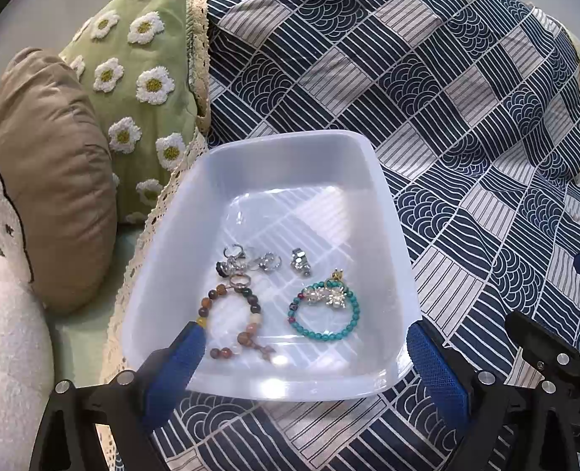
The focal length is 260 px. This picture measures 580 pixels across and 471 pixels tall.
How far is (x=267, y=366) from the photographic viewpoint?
19.5 cm

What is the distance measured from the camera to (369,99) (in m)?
0.305

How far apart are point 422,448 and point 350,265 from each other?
0.602 ft

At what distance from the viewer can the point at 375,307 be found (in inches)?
7.42

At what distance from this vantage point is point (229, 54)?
28.5 centimetres

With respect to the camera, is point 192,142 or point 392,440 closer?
point 392,440

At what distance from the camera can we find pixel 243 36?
26.3 cm

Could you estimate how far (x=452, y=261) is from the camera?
227 millimetres

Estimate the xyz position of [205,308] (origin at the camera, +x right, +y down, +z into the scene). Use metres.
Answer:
(-0.082, 0.070, 0.233)

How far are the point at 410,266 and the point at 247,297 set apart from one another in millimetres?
149

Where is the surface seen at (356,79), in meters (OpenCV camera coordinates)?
(0.085, -0.210, 0.290)

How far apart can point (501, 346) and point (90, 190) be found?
1.311ft

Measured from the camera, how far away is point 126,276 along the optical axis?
241 millimetres

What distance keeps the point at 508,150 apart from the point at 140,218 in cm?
57.9

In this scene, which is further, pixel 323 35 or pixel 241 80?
pixel 241 80

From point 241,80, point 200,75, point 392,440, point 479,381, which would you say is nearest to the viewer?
point 479,381

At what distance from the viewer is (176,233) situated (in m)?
0.235

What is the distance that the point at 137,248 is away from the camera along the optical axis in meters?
0.253

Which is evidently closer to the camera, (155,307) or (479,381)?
(479,381)

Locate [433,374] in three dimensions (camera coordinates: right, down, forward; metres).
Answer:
(0.054, 0.052, 0.076)

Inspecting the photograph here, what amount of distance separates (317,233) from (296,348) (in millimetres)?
128

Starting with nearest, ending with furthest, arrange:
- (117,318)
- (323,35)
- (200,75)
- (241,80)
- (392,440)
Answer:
(392,440) → (117,318) → (323,35) → (200,75) → (241,80)

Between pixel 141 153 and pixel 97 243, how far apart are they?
0.121 m
